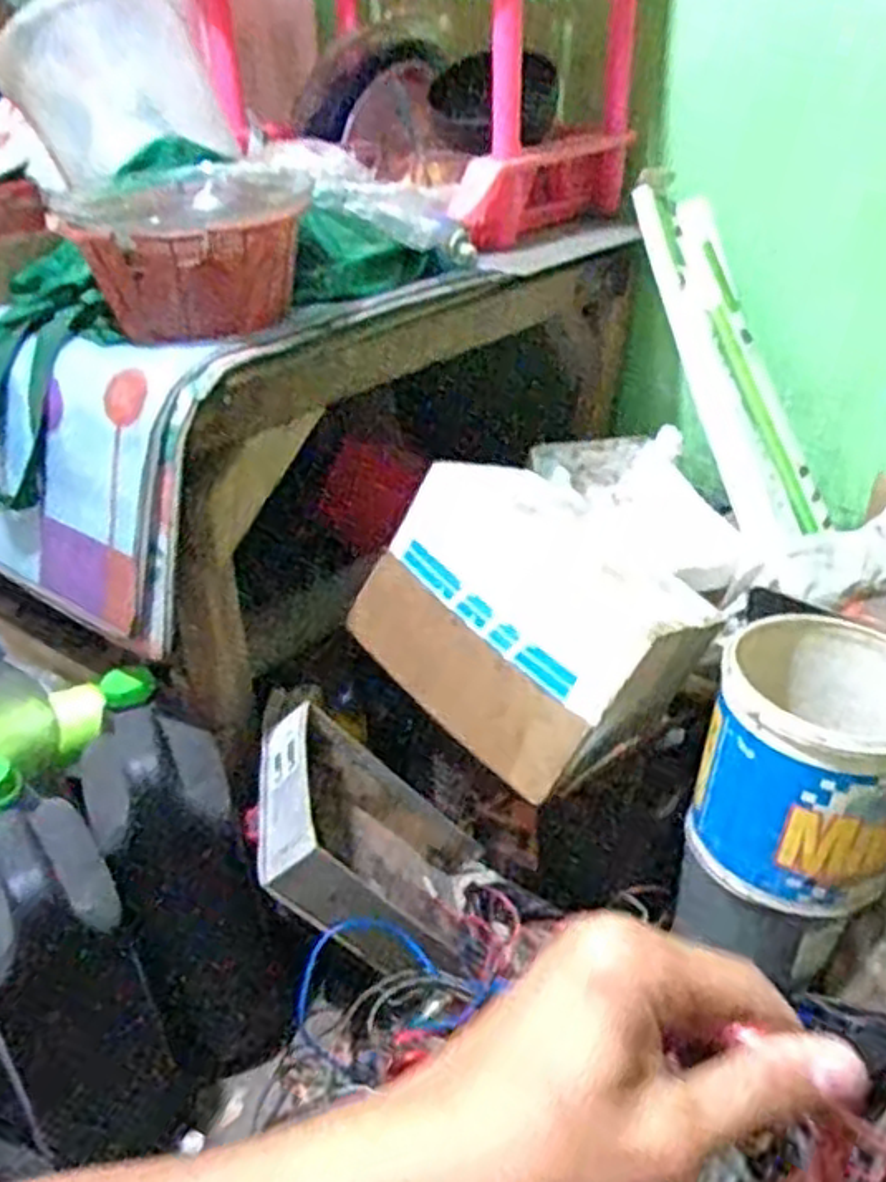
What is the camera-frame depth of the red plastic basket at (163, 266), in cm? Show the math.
Opposite edges: (50, 228), (312, 184)
True span parallel to the image plane ≈ 22.6 cm
Apparent span = √((312 - 50)² + (228 - 184)²) = 266 px
Focal length ≈ 950 px
Distance from the camera = focal length × true span / apparent span = 950 × 22.6 / 266 = 80.7 cm
